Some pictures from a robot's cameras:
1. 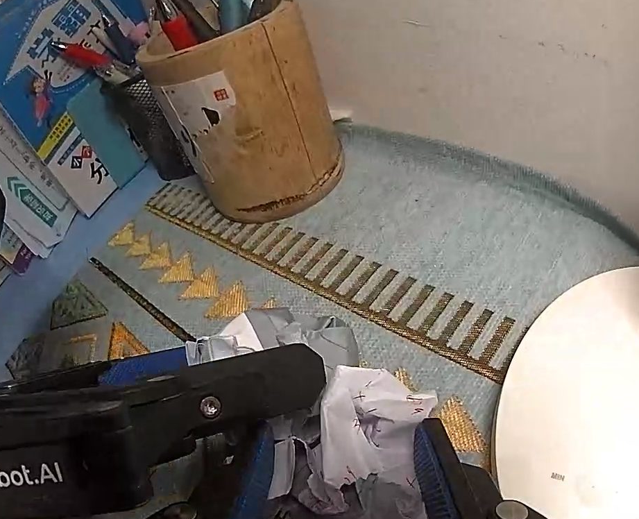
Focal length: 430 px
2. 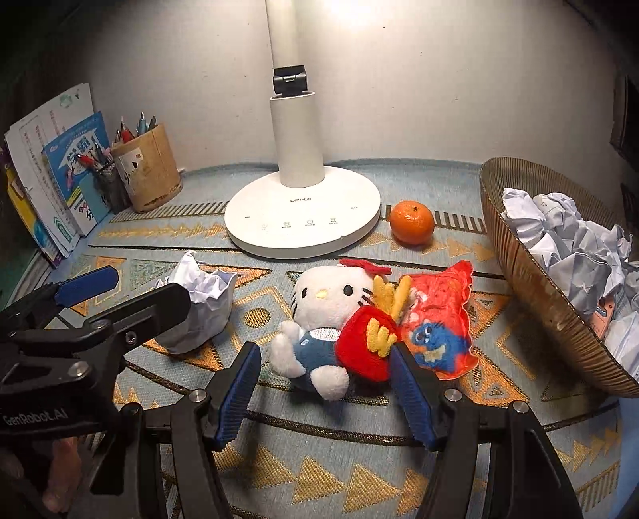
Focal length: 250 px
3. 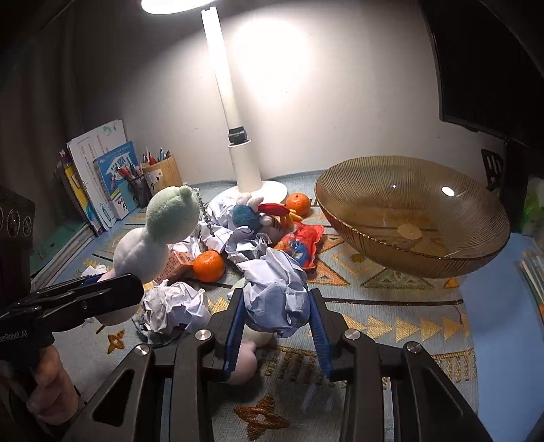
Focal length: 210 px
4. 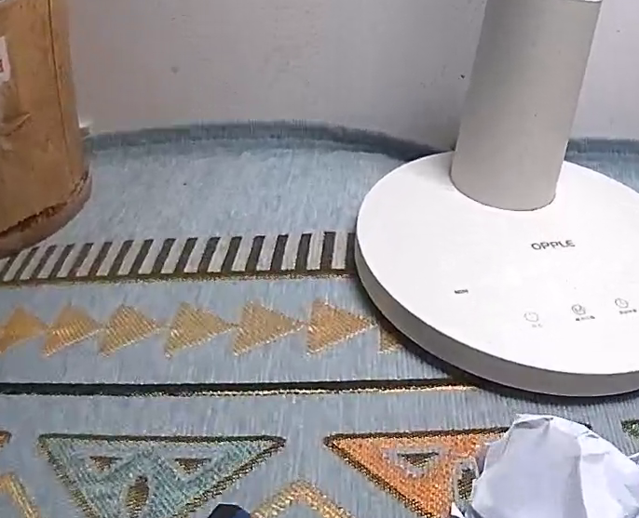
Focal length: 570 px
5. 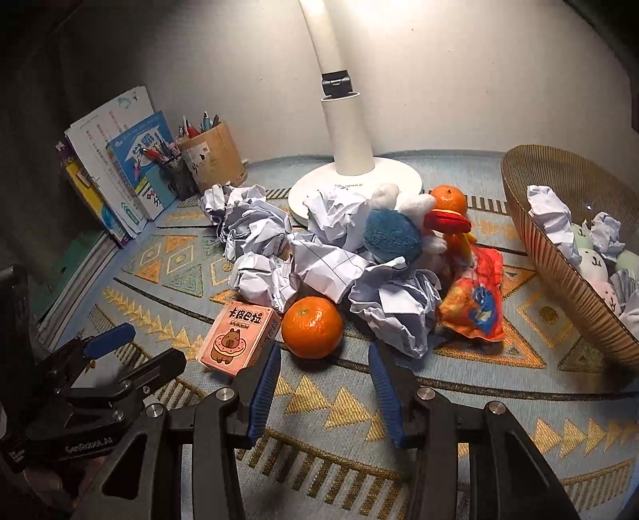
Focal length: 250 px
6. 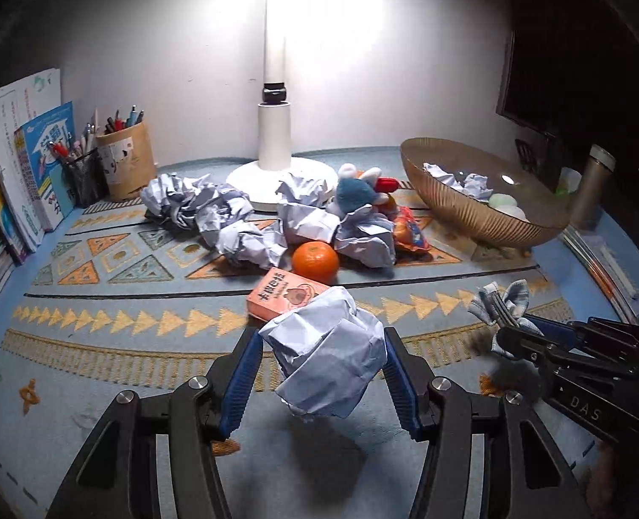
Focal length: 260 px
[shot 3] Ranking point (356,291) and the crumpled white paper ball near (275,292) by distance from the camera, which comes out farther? Point (356,291)
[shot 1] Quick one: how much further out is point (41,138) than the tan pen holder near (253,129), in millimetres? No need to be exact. Approximately 79 mm
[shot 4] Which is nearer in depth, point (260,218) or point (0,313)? Point (0,313)
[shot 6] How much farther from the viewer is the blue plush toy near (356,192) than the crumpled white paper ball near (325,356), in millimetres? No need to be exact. Approximately 146 mm
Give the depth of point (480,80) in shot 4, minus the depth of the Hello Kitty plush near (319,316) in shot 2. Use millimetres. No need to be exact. 103 mm
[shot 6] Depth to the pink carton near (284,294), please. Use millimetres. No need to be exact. Approximately 190 mm
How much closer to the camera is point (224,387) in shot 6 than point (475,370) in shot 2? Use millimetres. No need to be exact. 51 mm
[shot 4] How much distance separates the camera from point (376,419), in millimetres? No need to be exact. Approximately 177 mm
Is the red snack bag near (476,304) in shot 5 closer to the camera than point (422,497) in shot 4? Yes
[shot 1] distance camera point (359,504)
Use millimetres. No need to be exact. Approximately 117 mm
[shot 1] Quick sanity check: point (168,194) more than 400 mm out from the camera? No
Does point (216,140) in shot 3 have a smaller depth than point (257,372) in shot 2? No
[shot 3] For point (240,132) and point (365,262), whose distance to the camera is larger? Point (240,132)
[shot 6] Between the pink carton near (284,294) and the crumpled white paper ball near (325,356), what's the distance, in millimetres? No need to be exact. Approximately 112 mm
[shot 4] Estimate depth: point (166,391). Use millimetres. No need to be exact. Approximately 190 mm
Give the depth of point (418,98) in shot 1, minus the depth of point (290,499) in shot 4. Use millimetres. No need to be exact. 59 mm
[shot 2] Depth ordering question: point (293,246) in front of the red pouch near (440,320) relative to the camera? No
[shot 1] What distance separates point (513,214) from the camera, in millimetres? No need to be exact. Approximately 195 mm
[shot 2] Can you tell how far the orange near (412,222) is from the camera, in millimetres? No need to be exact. Approximately 184 mm
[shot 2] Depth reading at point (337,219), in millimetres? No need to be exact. Approximately 206 mm
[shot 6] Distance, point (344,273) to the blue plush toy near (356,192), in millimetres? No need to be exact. Approximately 74 mm
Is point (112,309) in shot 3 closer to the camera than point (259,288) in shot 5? Yes
